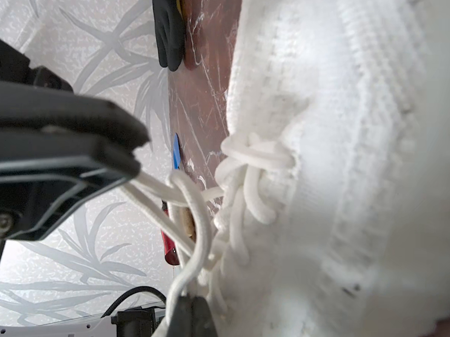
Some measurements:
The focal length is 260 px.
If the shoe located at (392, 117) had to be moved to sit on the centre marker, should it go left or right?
Left
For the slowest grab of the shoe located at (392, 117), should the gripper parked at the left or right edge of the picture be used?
Left
